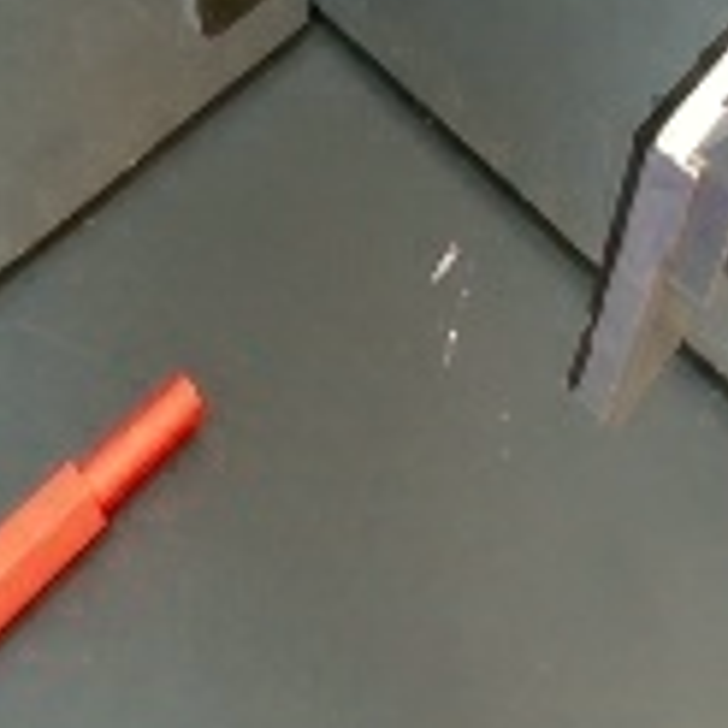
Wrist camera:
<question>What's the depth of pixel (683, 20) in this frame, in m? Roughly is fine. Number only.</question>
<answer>0.35</answer>
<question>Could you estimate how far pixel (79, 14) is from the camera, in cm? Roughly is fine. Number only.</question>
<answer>37</answer>
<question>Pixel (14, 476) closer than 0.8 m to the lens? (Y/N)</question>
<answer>Y.</answer>
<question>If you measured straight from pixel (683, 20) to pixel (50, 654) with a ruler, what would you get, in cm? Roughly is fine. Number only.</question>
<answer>29</answer>
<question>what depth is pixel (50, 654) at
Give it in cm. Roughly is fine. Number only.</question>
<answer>30</answer>
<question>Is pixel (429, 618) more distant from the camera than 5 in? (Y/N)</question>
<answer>Y.</answer>
